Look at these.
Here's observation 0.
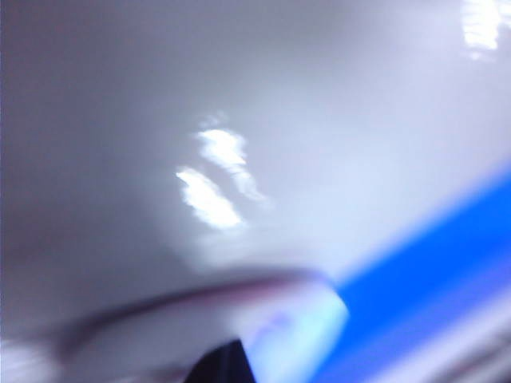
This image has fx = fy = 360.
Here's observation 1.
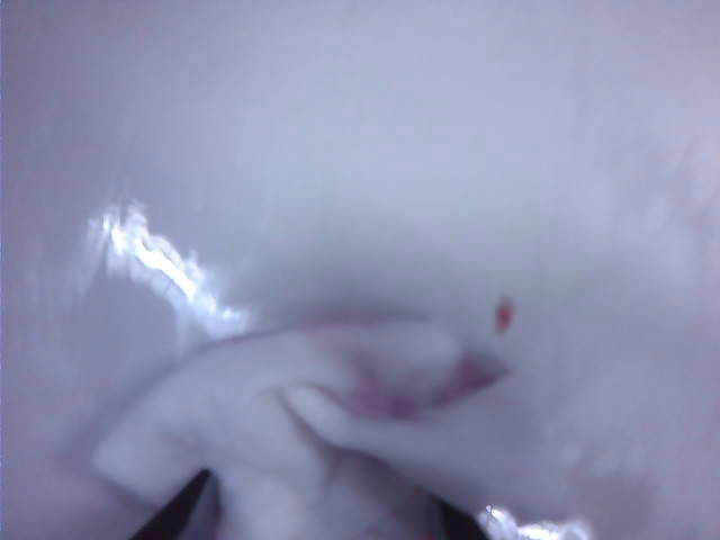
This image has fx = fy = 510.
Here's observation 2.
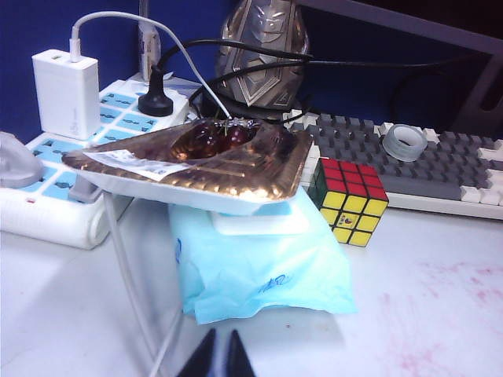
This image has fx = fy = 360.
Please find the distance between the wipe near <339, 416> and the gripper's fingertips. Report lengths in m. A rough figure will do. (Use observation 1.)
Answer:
0.01 m
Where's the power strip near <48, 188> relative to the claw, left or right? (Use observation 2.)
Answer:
left
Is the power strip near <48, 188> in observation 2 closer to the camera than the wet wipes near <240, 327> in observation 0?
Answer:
no
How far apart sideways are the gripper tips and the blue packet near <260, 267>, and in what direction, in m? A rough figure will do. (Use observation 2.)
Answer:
right 0.01 m
